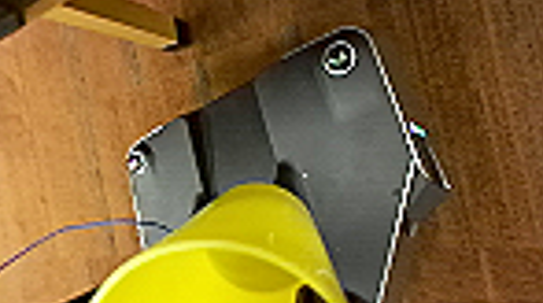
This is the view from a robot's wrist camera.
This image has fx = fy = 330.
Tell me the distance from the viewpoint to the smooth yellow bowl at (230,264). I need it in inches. 6.4 in
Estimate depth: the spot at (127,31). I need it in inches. 32.7 in
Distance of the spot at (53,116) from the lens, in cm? 142.3 cm
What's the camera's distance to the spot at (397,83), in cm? 53.1 cm
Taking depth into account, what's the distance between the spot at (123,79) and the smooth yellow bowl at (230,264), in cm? 118.4 cm
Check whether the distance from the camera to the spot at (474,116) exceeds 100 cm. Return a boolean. false
